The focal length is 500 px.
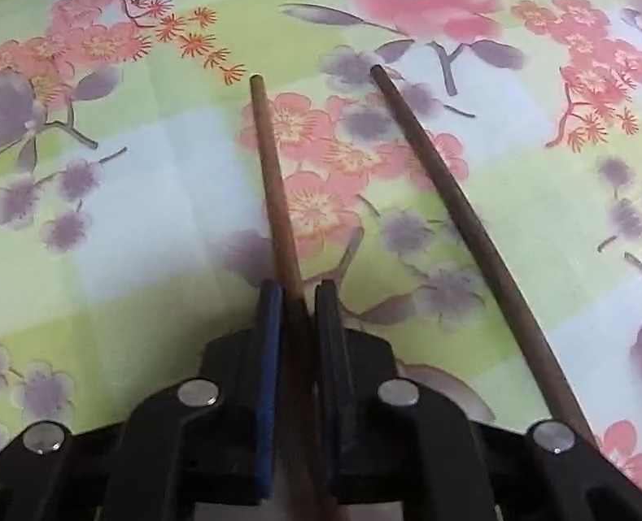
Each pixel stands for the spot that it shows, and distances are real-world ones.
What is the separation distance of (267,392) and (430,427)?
0.096 feet

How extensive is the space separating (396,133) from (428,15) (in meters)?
0.070

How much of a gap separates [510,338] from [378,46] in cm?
11.9

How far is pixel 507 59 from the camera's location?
0.604 feet

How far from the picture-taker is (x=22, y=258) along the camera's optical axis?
0.135 metres

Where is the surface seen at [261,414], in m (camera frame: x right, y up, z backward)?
(-0.010, -0.026, -0.082)

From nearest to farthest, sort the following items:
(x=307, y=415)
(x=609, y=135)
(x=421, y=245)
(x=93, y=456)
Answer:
1. (x=93, y=456)
2. (x=307, y=415)
3. (x=421, y=245)
4. (x=609, y=135)

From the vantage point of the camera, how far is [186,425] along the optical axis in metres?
0.076

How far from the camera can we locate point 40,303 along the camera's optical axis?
13.0cm

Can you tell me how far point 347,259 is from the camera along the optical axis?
14.3 cm

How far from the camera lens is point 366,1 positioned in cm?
19.3

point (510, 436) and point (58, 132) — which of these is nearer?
point (510, 436)

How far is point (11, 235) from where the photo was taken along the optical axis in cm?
13.7

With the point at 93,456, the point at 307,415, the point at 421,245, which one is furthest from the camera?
the point at 421,245

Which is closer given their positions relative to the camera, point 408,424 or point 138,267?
point 408,424

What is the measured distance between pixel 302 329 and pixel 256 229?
0.033 metres

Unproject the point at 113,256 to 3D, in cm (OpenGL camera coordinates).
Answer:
(-6.0, 0.0, -13.8)

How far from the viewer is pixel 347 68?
0.175 meters

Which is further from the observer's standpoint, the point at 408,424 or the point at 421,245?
the point at 421,245

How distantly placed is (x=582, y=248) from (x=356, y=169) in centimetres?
7.9

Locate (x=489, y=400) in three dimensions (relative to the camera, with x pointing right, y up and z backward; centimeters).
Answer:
(4.5, -3.9, -12.8)

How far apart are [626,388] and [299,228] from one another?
0.113m

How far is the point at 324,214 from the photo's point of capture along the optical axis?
0.149 m
